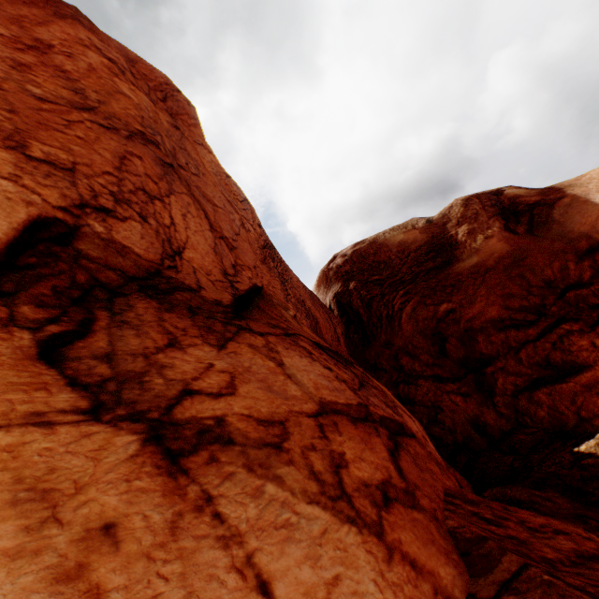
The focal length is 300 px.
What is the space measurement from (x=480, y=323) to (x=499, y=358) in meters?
1.33

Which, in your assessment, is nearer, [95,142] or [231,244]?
[95,142]

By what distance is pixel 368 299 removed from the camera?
13.8 metres

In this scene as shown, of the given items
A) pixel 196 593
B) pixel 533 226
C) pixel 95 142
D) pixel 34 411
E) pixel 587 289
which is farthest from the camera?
pixel 533 226

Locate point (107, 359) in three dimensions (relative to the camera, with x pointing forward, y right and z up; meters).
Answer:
(2.69, -1.72, -0.54)

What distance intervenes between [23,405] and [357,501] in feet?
8.13

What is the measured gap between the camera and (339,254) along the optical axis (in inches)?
645

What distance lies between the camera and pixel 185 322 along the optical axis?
3.90 metres

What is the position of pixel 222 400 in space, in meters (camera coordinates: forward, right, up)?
(2.78, -0.72, -0.93)

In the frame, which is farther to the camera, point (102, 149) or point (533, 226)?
point (533, 226)

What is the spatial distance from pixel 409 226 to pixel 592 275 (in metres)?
7.27

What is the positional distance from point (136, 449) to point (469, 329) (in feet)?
37.6

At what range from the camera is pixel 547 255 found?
10547 millimetres

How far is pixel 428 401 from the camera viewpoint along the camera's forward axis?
11.4 meters

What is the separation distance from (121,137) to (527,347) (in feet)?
40.8

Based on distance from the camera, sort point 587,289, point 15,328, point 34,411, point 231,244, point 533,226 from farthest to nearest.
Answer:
point 533,226, point 587,289, point 231,244, point 15,328, point 34,411

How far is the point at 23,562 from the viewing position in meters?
1.37

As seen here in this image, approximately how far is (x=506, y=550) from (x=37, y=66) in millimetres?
9307

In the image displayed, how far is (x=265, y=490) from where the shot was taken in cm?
206

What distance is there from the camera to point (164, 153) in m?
6.66

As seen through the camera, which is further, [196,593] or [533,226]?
[533,226]

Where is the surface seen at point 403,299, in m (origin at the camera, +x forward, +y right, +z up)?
(12.74, 4.44, -0.02)

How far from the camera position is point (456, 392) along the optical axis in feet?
35.6
